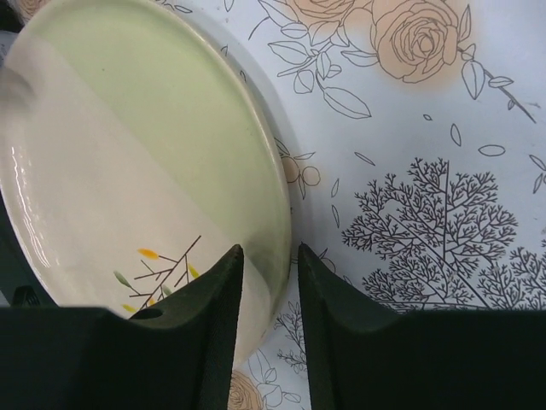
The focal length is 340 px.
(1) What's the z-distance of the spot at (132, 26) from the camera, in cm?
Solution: 15.2
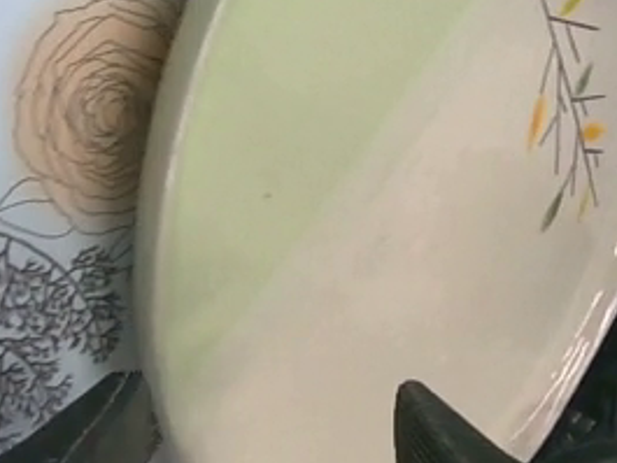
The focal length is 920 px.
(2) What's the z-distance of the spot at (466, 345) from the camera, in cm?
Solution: 26.2
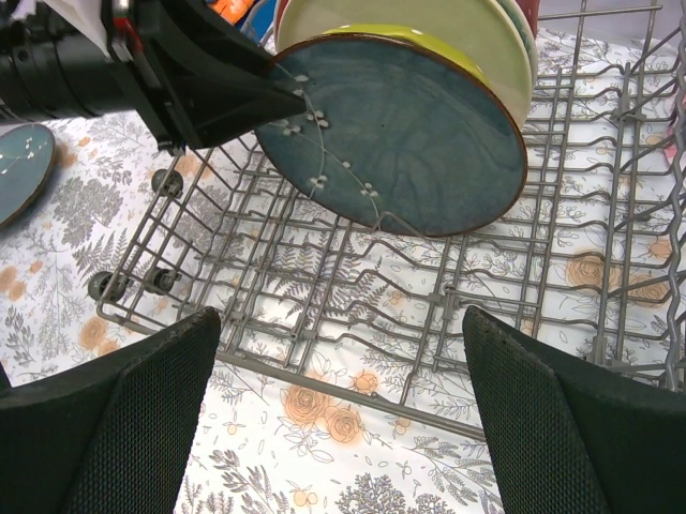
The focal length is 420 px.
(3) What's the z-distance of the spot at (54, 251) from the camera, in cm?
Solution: 57.9
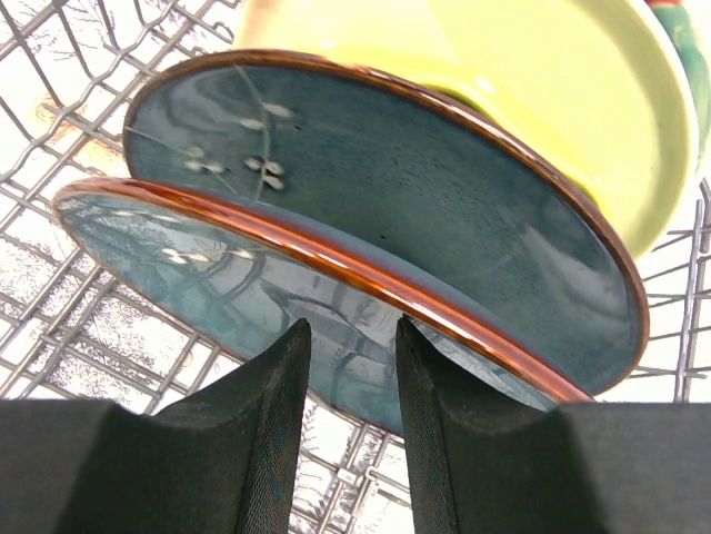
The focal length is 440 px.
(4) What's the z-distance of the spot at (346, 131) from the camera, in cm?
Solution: 12.8
